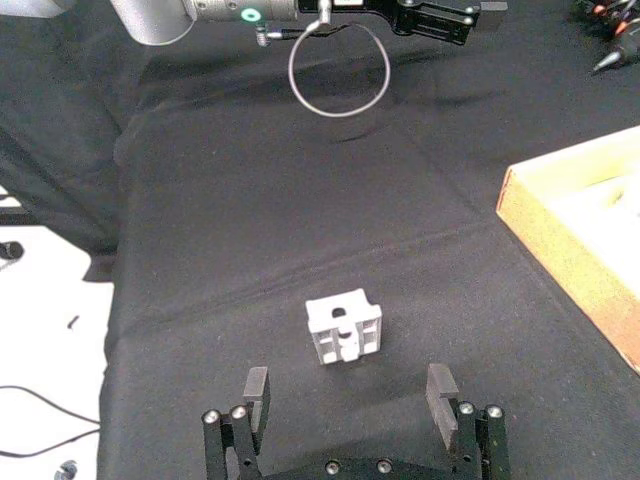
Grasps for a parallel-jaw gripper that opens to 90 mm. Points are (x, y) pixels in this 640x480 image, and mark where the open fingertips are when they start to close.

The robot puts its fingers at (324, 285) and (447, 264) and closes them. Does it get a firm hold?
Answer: No

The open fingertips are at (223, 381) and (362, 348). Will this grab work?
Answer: No

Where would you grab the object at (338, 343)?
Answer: [[278, 359], [417, 337]]

